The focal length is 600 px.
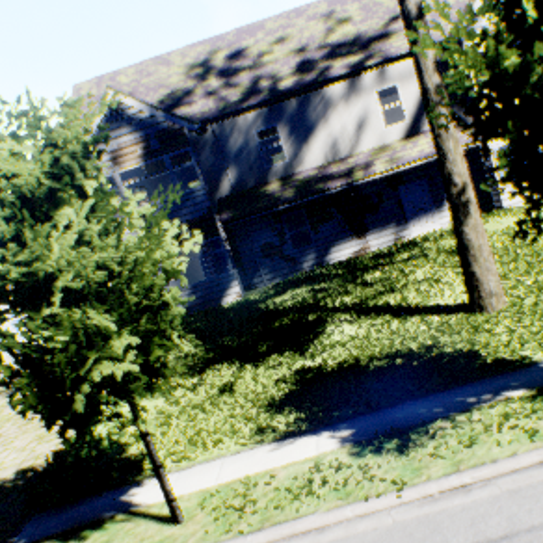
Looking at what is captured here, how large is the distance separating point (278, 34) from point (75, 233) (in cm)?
2257

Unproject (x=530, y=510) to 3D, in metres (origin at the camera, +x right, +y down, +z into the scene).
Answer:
(2.85, 2.62, 6.10)

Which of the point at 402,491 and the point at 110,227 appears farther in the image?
the point at 110,227

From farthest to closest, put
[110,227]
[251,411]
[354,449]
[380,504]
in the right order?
[251,411]
[354,449]
[110,227]
[380,504]

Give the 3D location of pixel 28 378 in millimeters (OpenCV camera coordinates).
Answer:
(-2877, 1311, 7231)

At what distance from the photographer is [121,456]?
12627mm

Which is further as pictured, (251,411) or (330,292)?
(330,292)

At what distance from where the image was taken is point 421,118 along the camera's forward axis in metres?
24.2

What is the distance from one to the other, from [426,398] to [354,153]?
52.3 feet

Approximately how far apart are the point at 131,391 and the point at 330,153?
17968 mm

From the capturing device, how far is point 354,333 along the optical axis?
15026 mm

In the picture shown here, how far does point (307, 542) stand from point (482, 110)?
557 centimetres

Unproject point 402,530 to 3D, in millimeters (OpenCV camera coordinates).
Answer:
(1536, 3028, 6556)

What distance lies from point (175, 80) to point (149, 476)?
20608 millimetres

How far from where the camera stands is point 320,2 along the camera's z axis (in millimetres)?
28801

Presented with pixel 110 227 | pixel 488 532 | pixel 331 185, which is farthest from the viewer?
pixel 331 185

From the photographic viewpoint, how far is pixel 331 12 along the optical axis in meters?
27.8

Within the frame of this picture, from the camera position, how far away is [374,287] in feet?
59.4

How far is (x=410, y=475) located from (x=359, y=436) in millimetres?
1944

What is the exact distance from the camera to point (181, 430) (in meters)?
12.7

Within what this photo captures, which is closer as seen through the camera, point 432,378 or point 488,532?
point 488,532

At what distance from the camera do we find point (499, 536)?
5841 millimetres

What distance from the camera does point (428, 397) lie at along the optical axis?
33.5 feet
